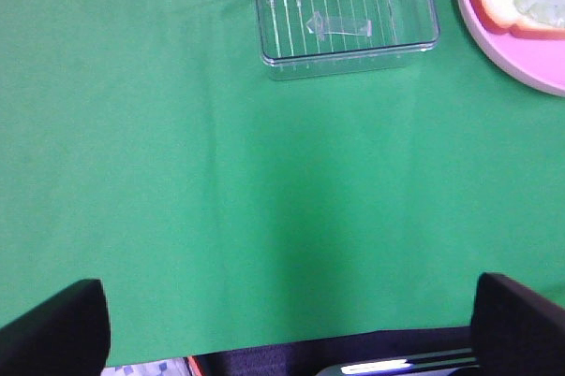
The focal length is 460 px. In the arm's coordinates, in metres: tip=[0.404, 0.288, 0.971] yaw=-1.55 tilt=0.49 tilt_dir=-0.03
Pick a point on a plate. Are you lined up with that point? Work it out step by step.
Plate: pixel (552, 66)
Spot straight below the gripper: (272, 266)
Offset right in the image ≈ 0.229 m
Offset up in the image ≈ 0.168 m
Image right, in the arm's axes = (cos(yaw), sin(yaw)) = (cos(-1.55), sin(-1.55)) = (0.021, -1.000)
Image up, in the arm's axes = (-sin(yaw), cos(yaw)) = (1.000, 0.021)
Move = offset right × image right + offset up × image up = 0.229 × (0.021, -1.000) + 0.168 × (1.000, 0.021) = (0.173, -0.225) m
Goal = tip + move = (0.404, 0.288) + (0.173, -0.225) = (0.577, 0.063) m
Distance to move = √(0.173² + (-0.225)²) = 0.284 m
Lined up (within 0.02 m)? 0.284 ≥ 0.02, so no
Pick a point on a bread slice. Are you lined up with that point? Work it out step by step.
Bread slice: pixel (498, 15)
Spot straight below the gripper: (272, 266)
Offset right in the image ≈ 0.177 m
Offset up in the image ≈ 0.204 m
Image right, in the arm's axes = (cos(yaw), sin(yaw)) = (cos(-1.55), sin(-1.55)) = (0.021, -1.000)
Image up, in the arm's axes = (-sin(yaw), cos(yaw)) = (1.000, 0.021)
Move = offset right × image right + offset up × image up = 0.177 × (0.021, -1.000) + 0.204 × (1.000, 0.021) = (0.208, -0.173) m
Goal = tip + move = (0.404, 0.288) + (0.208, -0.173) = (0.612, 0.115) m
Distance to move = √(0.208² + (-0.173)²) = 0.271 m
Lined up (within 0.02 m)? 0.271 ≥ 0.02, so no
